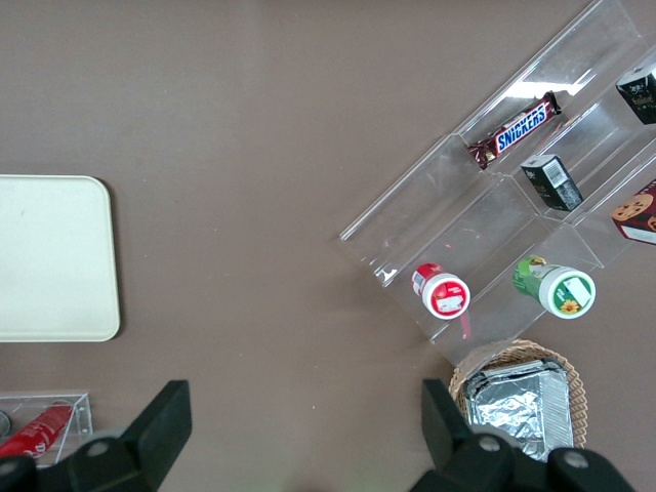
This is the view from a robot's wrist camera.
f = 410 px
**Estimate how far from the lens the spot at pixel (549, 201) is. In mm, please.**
Roughly 515 millimetres.

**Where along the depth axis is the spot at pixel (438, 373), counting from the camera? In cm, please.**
Roughly 66.2 centimetres.

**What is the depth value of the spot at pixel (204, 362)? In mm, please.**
Roughly 655 millimetres.

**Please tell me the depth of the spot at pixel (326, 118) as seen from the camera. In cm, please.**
Roughly 59.2 centimetres.

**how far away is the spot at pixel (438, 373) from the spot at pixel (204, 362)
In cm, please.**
Roughly 37.8 centimetres.

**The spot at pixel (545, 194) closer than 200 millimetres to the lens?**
No.

